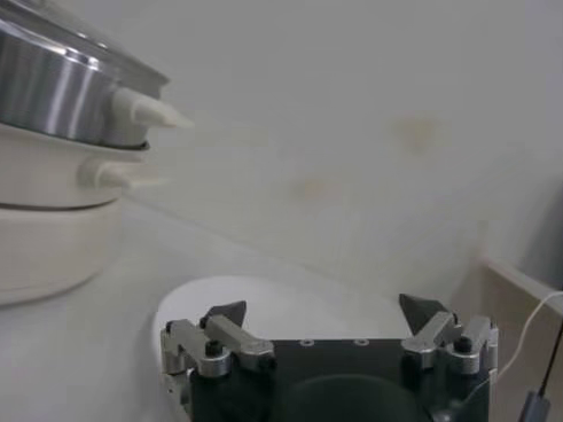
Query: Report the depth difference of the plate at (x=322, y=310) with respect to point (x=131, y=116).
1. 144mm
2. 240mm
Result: 2
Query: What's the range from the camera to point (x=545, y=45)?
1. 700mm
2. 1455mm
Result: 1
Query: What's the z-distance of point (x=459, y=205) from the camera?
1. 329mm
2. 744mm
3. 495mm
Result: 2
